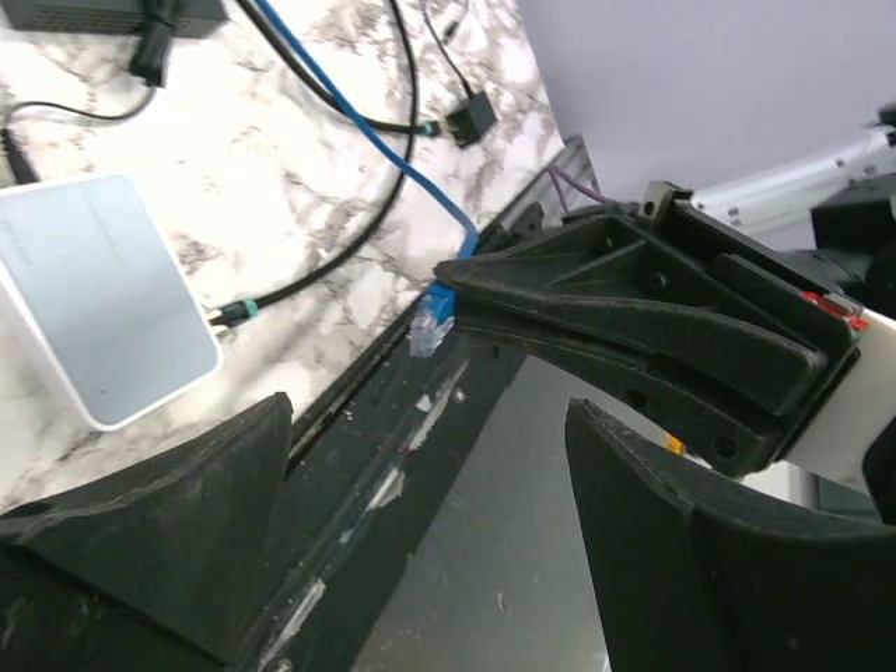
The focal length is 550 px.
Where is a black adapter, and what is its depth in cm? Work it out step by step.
Position in the image: (473, 118)
Endpoints: (461, 106), (484, 134)
Size in pixels = √((484 − 461)² + (134 − 106)²) = 36 px
Real size ≈ 3.3 cm
Distance from the camera = focal length × real size ÷ size in pixels = 550 × 3.3 ÷ 36 = 50.4 cm
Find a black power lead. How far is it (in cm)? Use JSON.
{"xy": [234, 314], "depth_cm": 29.1}
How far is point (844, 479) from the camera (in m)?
0.176
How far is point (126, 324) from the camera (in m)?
0.239
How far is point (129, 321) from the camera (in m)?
0.240
